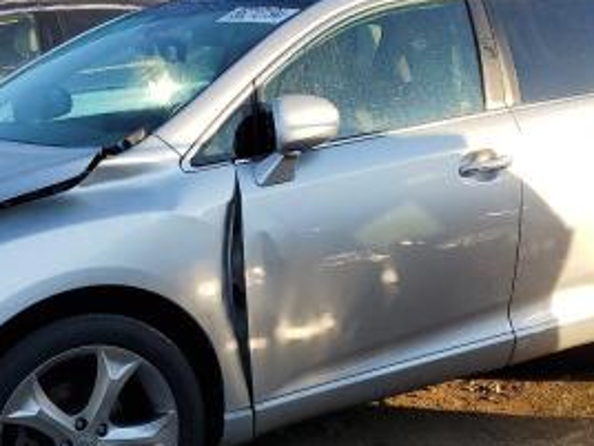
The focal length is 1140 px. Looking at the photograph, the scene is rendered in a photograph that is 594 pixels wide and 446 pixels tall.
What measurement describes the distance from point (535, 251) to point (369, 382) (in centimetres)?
81

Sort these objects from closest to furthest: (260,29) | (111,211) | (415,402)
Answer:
(111,211)
(260,29)
(415,402)

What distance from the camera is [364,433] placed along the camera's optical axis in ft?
14.1

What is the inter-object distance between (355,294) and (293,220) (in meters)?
0.34

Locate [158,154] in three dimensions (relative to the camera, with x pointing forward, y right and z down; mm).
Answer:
(3440, -418, -206)

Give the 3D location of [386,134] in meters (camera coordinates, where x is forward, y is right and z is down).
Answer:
(3.85, 0.30, -0.29)

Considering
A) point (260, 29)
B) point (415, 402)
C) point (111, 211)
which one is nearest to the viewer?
point (111, 211)

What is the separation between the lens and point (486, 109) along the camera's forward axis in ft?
13.5

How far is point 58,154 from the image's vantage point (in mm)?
3502

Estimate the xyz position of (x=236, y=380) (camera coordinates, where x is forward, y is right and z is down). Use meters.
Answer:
(3.47, -0.19, 0.48)

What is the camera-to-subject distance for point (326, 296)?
3604 mm

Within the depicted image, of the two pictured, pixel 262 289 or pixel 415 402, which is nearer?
pixel 262 289

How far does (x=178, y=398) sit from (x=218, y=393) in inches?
7.1

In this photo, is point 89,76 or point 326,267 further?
point 89,76

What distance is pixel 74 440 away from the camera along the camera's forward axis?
3159mm

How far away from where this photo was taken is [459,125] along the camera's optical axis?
3998 millimetres

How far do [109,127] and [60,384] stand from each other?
93cm

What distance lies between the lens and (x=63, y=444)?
3.15 meters

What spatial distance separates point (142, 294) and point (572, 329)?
1821 mm

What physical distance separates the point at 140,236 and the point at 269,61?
0.79 metres

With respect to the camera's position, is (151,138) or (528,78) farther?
(528,78)

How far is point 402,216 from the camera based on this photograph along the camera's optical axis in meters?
3.75

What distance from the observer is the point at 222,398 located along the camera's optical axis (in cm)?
347
